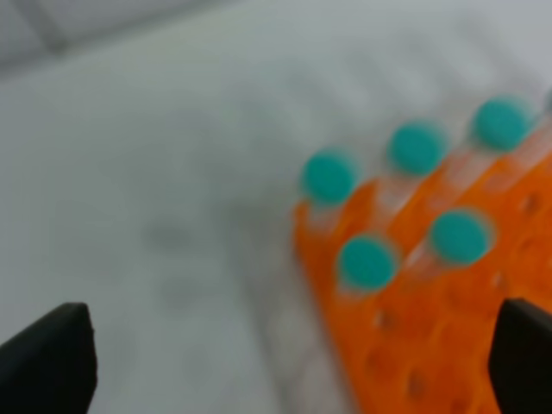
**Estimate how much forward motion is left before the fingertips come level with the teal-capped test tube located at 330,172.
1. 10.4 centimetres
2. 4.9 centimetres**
1

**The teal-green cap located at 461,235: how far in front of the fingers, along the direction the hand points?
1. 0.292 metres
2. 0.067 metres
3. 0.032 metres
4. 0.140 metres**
2

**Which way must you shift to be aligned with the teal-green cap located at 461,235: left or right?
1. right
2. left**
1

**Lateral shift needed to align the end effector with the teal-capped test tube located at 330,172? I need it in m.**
0.018 metres right.

